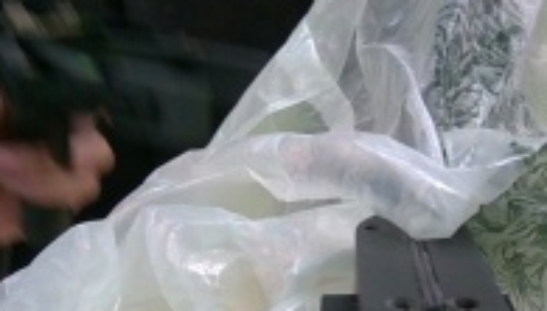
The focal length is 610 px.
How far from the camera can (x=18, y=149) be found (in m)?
0.30

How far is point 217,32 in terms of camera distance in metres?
1.33

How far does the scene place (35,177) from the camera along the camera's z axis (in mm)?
300

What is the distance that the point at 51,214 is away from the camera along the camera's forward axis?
319 millimetres

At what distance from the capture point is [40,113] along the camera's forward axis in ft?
0.94

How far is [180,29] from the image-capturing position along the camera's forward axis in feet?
4.25

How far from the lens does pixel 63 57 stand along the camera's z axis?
277mm

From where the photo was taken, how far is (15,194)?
314 mm

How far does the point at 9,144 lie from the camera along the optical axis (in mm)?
297
